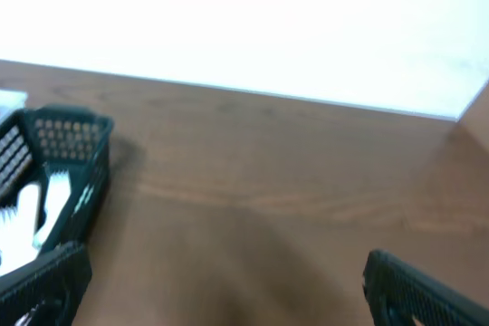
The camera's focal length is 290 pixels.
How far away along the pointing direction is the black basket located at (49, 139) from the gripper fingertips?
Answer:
Around 30.0 centimeters
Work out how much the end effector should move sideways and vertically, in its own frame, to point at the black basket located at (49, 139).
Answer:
24.0 centimeters to the left and 6.6 centimeters down
